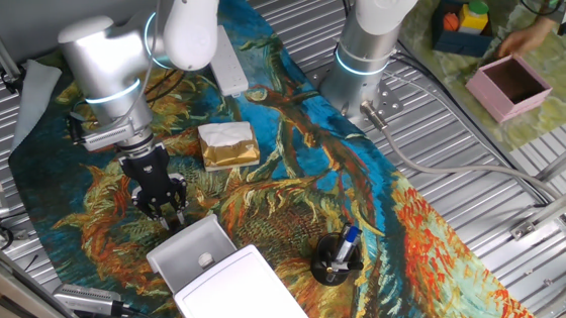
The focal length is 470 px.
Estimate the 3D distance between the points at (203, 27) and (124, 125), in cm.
22.3
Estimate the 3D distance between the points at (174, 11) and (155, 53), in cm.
7.9
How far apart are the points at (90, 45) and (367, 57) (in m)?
0.595
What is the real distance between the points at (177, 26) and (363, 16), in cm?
42.2
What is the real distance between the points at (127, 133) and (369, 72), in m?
0.577
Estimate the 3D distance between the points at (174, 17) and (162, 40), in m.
0.041
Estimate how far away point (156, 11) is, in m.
0.781
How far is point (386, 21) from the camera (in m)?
0.936
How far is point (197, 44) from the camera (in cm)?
74.5
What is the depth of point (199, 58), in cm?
75.5
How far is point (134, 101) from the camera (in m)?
0.825
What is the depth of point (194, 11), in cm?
73.0
